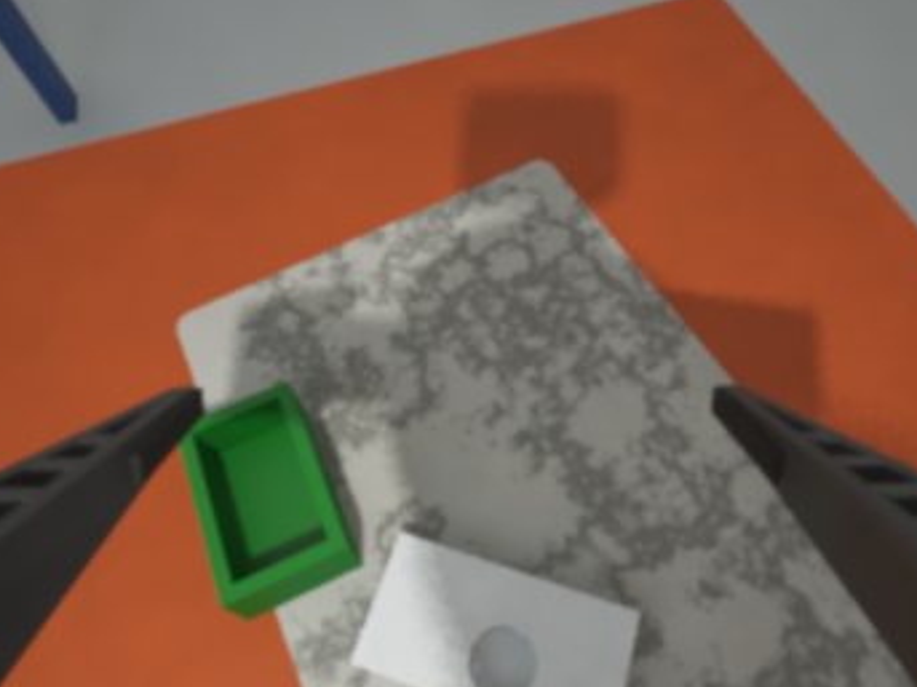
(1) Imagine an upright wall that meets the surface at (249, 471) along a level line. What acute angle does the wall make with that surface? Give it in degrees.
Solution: 90
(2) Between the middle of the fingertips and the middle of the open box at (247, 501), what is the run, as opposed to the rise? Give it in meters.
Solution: 0.10
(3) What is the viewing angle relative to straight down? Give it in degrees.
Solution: 30
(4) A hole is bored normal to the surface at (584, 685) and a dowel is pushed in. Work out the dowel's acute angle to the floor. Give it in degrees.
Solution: 90
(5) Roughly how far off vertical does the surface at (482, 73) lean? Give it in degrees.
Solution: 90
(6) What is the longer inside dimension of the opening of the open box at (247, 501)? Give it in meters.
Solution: 0.07
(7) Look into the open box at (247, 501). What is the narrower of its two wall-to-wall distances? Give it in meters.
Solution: 0.04
